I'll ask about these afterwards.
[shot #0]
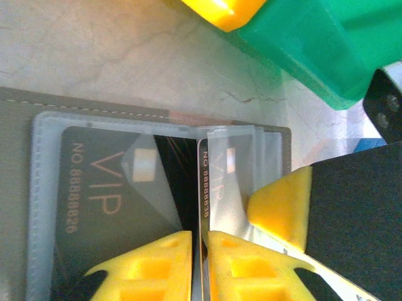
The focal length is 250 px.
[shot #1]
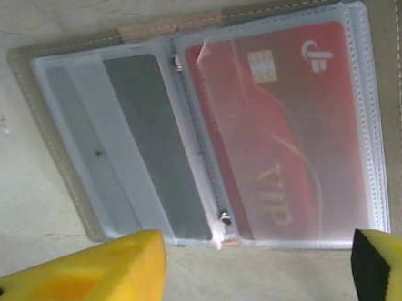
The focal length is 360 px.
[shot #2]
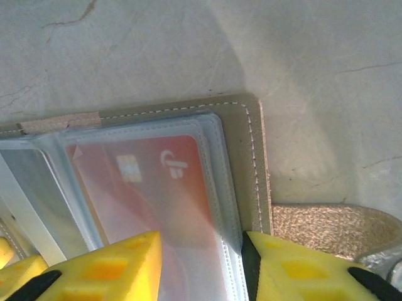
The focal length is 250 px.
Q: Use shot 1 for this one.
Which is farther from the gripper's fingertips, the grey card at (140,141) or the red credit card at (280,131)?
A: grey card
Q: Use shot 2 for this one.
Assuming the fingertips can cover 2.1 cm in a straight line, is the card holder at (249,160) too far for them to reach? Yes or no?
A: Yes
